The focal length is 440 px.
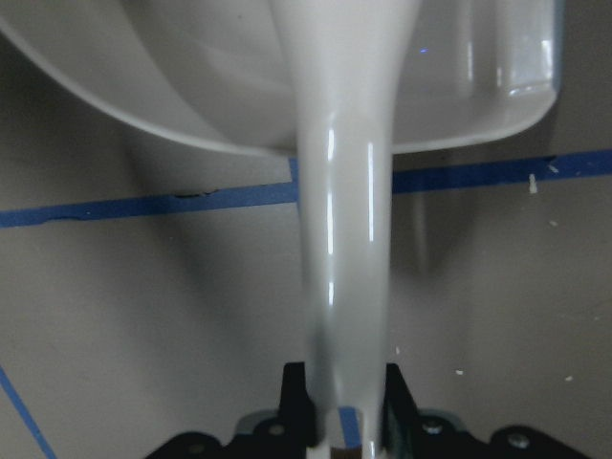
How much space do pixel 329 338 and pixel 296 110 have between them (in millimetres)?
63

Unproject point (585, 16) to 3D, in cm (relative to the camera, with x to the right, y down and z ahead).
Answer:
(9.4, -7.2, 14.8)

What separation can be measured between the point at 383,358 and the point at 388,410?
0.64 inches

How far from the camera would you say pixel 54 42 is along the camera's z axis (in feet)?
0.464

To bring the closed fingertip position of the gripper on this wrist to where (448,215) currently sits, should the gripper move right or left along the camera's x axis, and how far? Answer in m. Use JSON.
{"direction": "right", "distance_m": 0.048}

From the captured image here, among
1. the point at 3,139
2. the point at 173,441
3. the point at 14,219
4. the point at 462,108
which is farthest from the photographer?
the point at 14,219

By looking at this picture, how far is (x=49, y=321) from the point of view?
0.270 metres

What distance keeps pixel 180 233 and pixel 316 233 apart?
0.120 metres

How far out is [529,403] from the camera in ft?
0.740

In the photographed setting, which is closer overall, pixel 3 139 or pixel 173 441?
pixel 173 441

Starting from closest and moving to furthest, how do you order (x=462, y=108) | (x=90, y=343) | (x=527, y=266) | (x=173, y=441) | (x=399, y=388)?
(x=173, y=441)
(x=399, y=388)
(x=462, y=108)
(x=527, y=266)
(x=90, y=343)

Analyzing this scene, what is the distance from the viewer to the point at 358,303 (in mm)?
123

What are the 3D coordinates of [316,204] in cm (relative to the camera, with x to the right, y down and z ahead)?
(0.2, -0.7, 11.9)

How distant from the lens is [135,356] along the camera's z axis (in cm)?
26.8

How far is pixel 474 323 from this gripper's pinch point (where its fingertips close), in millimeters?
85

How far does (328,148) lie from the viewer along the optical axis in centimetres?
11.3

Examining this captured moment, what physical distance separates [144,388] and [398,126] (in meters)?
0.225

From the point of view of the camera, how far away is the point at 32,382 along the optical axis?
0.301 m

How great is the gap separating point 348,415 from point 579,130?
0.432 feet

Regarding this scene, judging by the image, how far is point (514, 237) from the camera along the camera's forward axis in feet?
0.615

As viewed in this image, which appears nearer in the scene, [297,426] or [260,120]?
[297,426]

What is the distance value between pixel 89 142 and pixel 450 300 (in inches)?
7.27

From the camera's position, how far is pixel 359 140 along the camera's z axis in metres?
0.113

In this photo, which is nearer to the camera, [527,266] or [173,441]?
[173,441]

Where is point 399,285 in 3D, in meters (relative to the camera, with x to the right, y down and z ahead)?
(0.043, 0.026, 0.209)

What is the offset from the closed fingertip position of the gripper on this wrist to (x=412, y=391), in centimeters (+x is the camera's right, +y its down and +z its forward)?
(4.4, 2.8, 7.7)

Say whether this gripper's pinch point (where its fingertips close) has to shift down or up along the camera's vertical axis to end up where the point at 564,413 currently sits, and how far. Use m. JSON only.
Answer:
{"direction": "down", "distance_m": 0.035}
